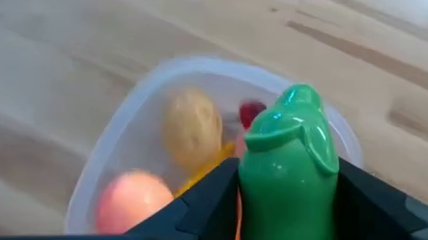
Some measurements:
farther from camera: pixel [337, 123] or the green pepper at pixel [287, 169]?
pixel [337, 123]
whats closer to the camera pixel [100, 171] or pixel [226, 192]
pixel [226, 192]
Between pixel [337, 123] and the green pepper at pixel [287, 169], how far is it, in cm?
about 16.9 centimeters
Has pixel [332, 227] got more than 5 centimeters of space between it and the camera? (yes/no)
yes
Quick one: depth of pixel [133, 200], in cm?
about 20.4 centimeters
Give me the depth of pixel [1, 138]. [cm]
about 26.4 centimeters
